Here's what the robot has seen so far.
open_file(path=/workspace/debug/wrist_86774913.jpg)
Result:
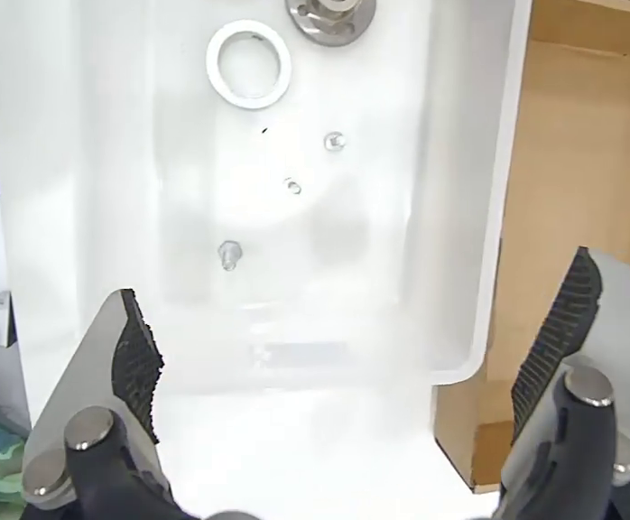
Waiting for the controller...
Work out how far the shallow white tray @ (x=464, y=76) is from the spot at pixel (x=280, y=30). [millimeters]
It comes to 117 millimeters.
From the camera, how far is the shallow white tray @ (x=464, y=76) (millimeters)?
Roughly 260 millimeters from the viewpoint.
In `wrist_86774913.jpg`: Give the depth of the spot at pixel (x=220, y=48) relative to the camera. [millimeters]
Close to 261 millimeters.
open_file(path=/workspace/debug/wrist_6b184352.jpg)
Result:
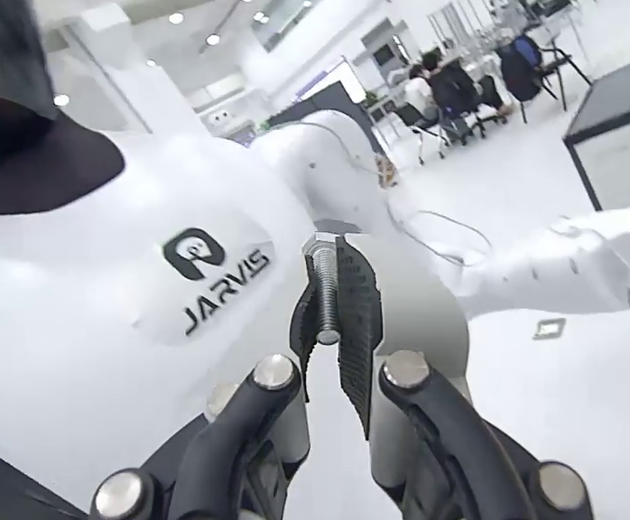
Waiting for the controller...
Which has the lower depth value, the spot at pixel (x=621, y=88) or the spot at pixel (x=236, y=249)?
The spot at pixel (x=236, y=249) is closer to the camera.
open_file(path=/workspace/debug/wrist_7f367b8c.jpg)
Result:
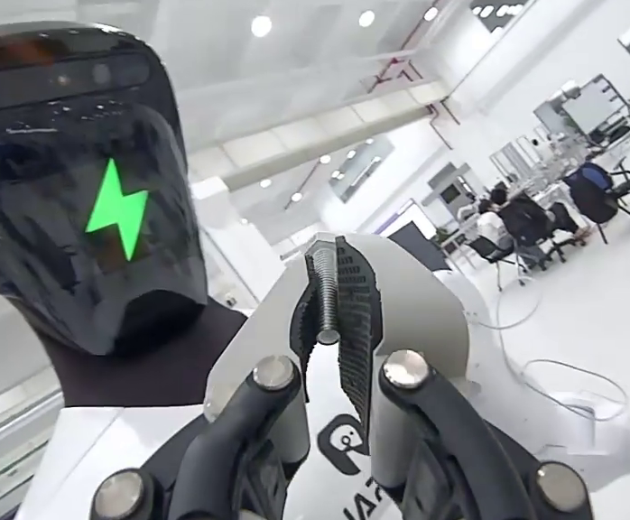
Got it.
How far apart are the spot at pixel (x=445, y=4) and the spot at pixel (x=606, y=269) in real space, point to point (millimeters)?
The distance is about 4350 millimeters.
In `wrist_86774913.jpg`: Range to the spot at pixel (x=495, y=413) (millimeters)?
That's 348 millimeters.
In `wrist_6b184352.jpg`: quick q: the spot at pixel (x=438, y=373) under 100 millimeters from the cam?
Yes.
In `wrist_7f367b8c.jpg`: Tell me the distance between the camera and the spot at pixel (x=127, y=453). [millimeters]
261 millimeters, roughly.
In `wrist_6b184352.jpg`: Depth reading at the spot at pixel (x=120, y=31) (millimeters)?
That's 4224 millimeters.
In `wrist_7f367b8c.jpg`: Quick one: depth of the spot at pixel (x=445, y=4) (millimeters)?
Depth: 5728 millimeters.
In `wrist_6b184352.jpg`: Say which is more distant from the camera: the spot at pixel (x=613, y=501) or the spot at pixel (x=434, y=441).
It would be the spot at pixel (x=613, y=501).
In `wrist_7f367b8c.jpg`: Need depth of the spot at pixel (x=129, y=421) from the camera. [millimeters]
About 279 millimeters from the camera.
